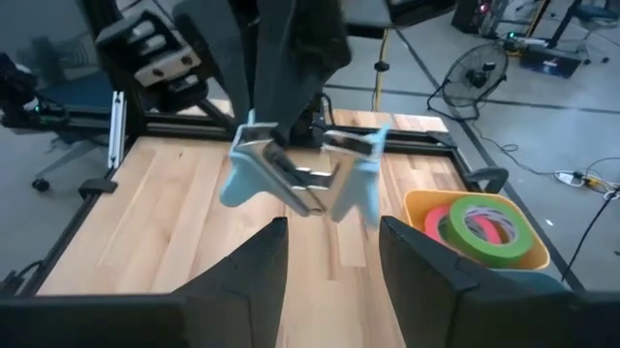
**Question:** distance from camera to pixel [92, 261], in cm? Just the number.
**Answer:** 46.8

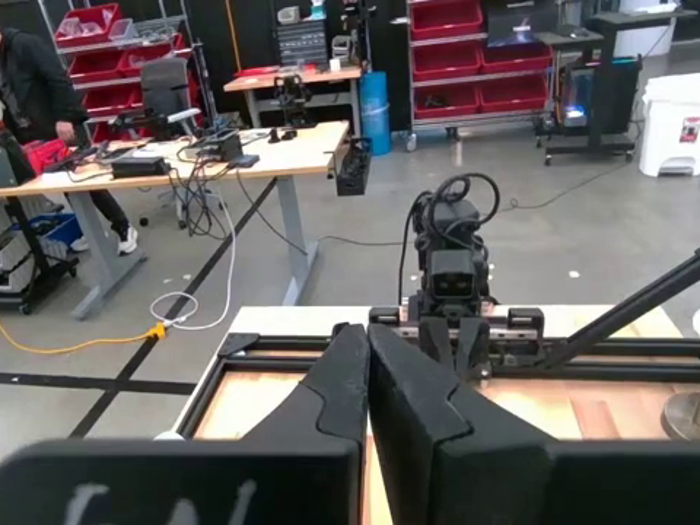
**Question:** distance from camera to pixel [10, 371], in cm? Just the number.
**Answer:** 218.8

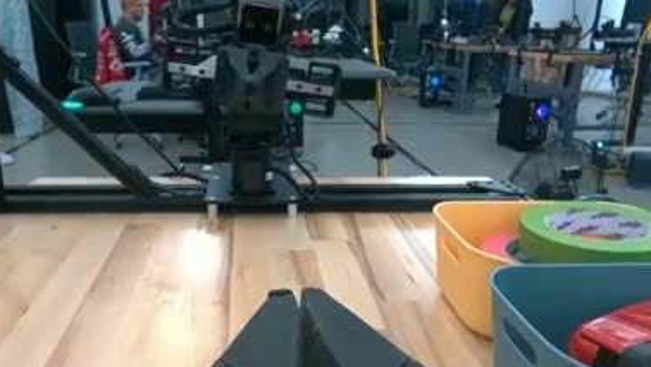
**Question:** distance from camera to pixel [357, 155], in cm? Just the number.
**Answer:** 391.9

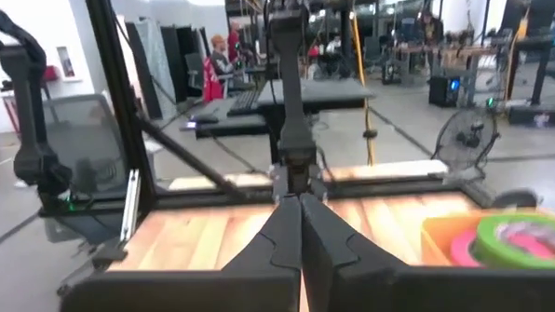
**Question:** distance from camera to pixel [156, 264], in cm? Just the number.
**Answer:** 53.3

